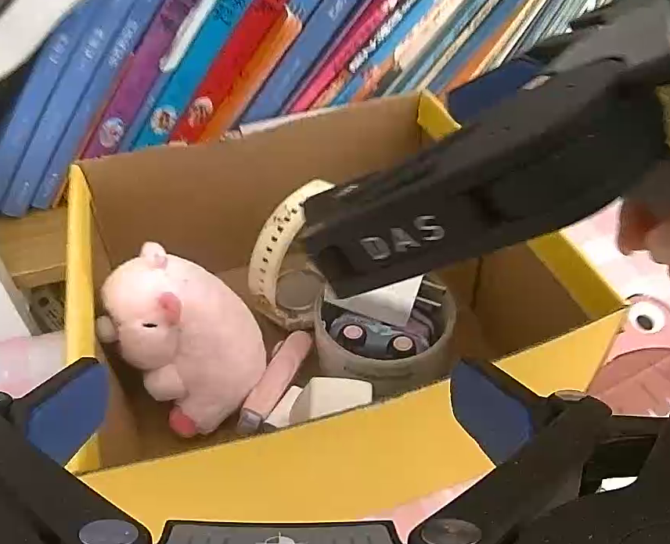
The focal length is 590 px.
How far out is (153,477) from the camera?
0.196m

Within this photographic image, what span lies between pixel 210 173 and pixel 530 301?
0.211 m

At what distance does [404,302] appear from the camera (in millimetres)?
320

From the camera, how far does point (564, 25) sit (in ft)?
1.539

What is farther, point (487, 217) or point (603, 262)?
point (603, 262)

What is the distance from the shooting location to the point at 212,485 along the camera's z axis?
0.213 metres

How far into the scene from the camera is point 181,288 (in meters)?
0.283

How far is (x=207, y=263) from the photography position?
419 mm

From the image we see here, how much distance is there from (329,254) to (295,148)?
244 millimetres

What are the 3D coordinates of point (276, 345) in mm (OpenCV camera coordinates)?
(-35, 44, 352)

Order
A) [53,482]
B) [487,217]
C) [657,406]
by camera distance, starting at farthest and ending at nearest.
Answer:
1. [657,406]
2. [487,217]
3. [53,482]

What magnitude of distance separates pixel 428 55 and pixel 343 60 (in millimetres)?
81

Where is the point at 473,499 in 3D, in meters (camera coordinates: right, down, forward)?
(0.018, 0.030, 0.071)

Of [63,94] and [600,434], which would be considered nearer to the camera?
[600,434]

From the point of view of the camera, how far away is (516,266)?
1.051ft

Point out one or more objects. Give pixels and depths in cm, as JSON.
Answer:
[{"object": "pink plush pig", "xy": [188, 332], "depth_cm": 28.6}, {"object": "tape roll", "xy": [383, 356], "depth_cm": 32.2}, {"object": "white watch", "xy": [274, 246], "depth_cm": 33.8}]

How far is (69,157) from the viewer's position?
15.62 inches

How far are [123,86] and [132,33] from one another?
3.9 cm
